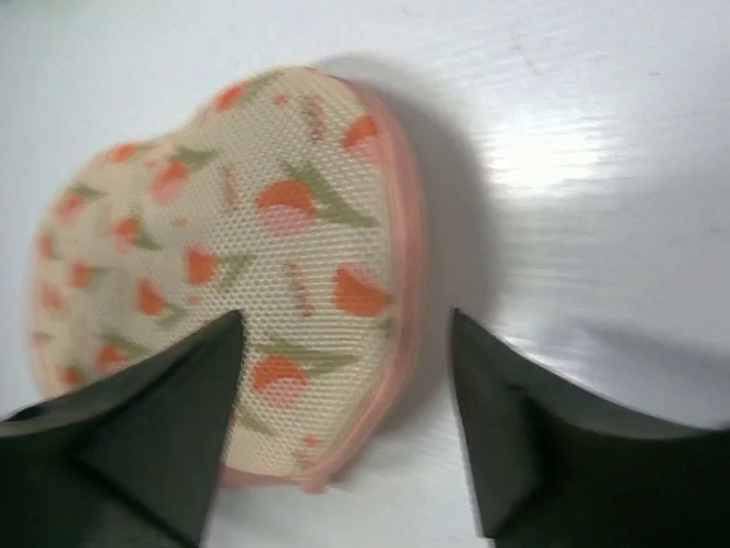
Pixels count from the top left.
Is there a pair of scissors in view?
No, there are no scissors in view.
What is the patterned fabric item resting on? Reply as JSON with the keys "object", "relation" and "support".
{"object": "patterned fabric item", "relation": "on", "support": "white surface"}
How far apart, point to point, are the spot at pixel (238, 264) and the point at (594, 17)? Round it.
15 centimetres
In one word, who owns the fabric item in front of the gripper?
Unknown
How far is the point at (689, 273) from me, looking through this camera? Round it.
15 centimetres
